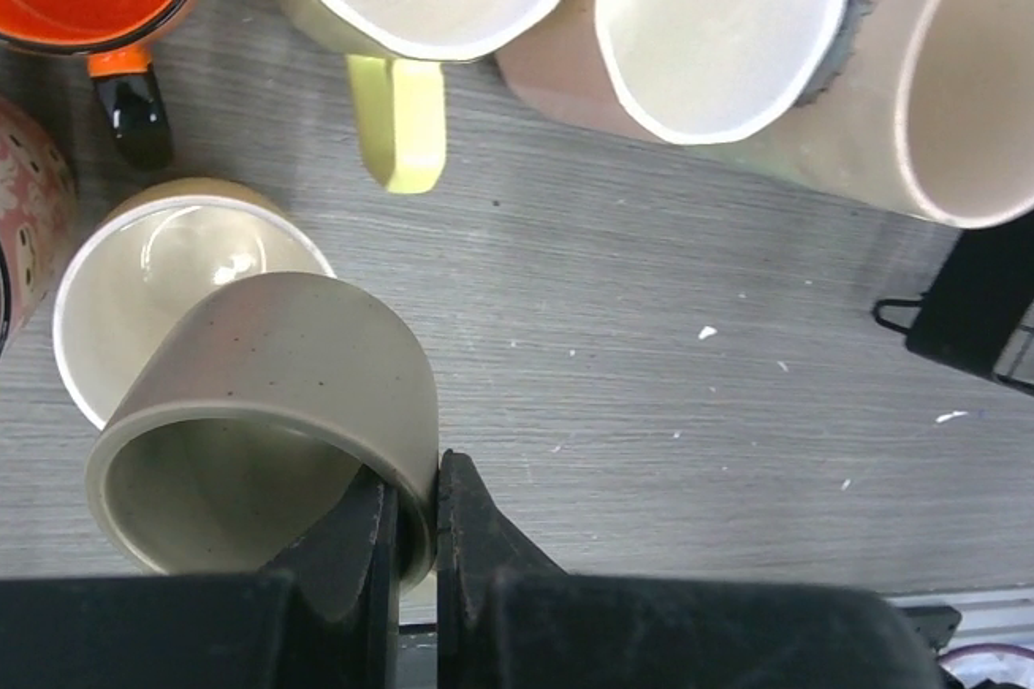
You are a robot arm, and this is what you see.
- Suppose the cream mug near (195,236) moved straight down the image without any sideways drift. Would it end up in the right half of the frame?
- no
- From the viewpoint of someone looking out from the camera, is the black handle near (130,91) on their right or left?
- left
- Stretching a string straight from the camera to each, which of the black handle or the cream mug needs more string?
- the cream mug
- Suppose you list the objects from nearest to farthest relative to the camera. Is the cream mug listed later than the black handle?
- yes
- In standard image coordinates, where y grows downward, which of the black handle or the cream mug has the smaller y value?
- the black handle
